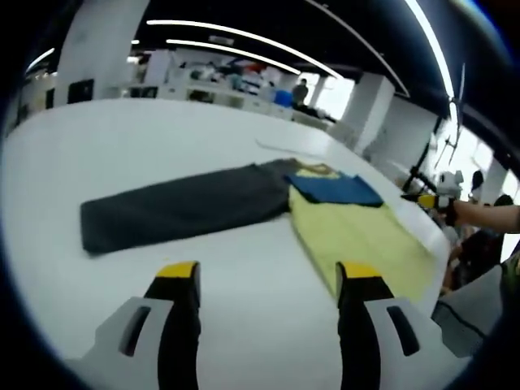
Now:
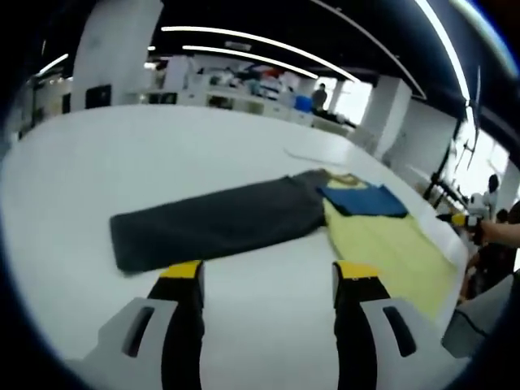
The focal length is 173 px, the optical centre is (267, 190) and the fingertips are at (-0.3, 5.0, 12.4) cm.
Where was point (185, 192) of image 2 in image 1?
[153, 179]
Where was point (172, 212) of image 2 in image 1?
[140, 198]
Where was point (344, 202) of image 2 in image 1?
[312, 190]
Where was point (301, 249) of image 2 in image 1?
[261, 234]
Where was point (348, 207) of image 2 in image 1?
[315, 194]
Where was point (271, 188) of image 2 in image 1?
[238, 176]
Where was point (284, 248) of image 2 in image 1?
[244, 232]
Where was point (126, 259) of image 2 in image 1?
[93, 242]
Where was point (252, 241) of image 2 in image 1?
[212, 225]
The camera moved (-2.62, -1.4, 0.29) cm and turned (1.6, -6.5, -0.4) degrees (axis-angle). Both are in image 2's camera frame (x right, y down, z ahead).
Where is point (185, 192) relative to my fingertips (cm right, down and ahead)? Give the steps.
In image 1: (153, 179)
Lens distortion: too large to triangulate
Estimated depth ≈ 24.0 cm
Right of the camera ≈ -12.3 cm
Down from the camera ≈ 0.3 cm
From the fingertips = (right, down, depth) − fingertips = (-12.3, 0.3, 24.0) − (-0.3, 5.0, 12.4) = (-12.0, -4.7, 11.6) cm
Is that point where the fingertips would close? no
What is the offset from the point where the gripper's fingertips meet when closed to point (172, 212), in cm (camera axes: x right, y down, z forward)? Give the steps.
In image 1: (140, 198)
Lens distortion: too large to triangulate
Estimated depth ≈ 19.9 cm
Right of the camera ≈ -12.2 cm
Down from the camera ≈ 2.8 cm
From the fingertips = (right, down, depth) − fingertips = (-12.2, 2.8, 19.9) − (-0.3, 5.0, 12.4) = (-11.9, -2.2, 7.5) cm
Is that point where the fingertips would close? no
